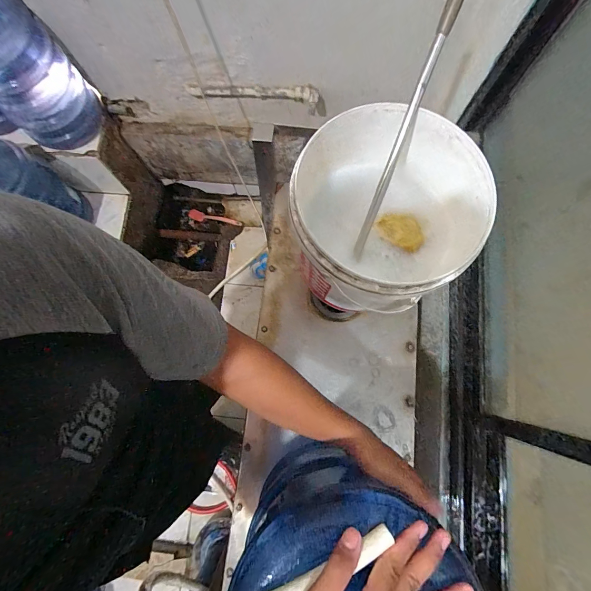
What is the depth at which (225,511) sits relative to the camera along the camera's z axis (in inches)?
49.24

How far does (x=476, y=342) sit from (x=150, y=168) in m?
1.377

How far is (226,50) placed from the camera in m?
0.909

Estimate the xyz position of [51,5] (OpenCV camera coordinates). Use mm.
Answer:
(-593, -707, 783)

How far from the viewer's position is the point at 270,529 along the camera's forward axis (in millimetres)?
397

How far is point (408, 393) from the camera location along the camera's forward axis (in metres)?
0.707

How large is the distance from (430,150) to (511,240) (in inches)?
8.93

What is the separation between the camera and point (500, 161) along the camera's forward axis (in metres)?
0.677

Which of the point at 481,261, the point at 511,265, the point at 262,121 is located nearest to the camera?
the point at 511,265

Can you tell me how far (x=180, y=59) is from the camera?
888 mm

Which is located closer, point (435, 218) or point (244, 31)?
point (435, 218)

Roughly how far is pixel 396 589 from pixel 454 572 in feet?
0.212

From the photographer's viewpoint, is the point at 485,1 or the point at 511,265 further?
the point at 485,1

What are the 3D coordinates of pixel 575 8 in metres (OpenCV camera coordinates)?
(0.434, -0.444, 0.502)

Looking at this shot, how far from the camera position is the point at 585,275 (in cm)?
43.2

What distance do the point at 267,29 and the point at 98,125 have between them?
595mm

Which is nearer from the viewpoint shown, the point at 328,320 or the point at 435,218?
the point at 435,218

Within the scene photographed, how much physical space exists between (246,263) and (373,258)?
918 mm

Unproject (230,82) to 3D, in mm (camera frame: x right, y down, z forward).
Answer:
(-198, -647, 981)

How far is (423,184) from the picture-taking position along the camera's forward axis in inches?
23.91

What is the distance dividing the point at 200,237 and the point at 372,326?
1113 millimetres

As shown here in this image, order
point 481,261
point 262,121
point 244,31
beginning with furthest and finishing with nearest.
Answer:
1. point 262,121
2. point 244,31
3. point 481,261

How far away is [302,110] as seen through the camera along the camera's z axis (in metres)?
1.043
